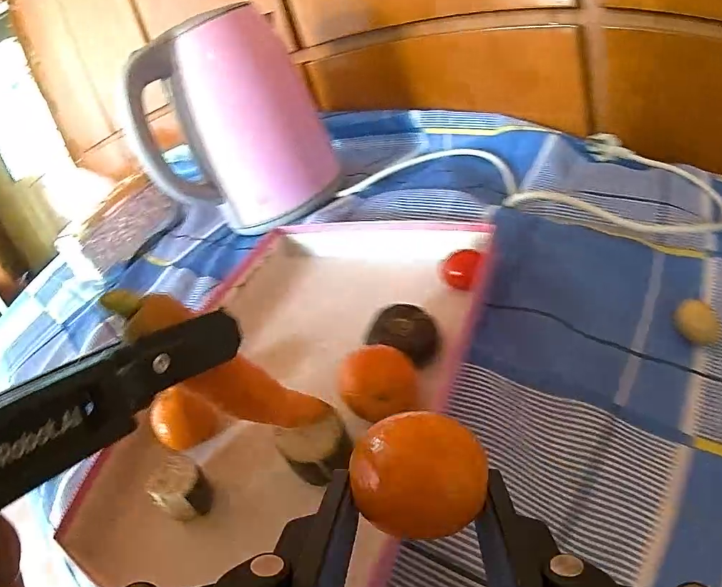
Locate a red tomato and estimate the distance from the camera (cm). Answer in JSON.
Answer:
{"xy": [461, 269], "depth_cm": 27.3}

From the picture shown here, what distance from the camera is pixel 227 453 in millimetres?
232

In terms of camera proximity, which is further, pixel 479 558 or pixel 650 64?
pixel 650 64

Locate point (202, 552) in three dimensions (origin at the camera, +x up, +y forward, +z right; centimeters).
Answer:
(-12.6, 18.5, -8.5)

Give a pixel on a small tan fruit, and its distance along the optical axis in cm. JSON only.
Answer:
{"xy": [697, 323], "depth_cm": 19.5}

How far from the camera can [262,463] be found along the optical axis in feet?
0.720

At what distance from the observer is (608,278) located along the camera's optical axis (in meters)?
0.253

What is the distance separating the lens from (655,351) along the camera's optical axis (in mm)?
204

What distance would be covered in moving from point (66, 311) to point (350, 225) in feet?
1.575

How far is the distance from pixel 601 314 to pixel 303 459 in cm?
18.8

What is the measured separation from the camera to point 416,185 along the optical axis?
1.347ft

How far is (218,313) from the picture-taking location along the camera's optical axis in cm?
14.8

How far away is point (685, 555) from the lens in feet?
0.388

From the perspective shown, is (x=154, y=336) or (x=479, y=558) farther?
(x=479, y=558)

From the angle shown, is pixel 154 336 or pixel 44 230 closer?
pixel 154 336

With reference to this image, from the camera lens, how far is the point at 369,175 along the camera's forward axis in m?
0.482

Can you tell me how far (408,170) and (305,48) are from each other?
0.272 m

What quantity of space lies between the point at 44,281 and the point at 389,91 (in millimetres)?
755

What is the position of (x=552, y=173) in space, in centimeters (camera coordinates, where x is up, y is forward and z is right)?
(11.6, 36.8, 17.1)
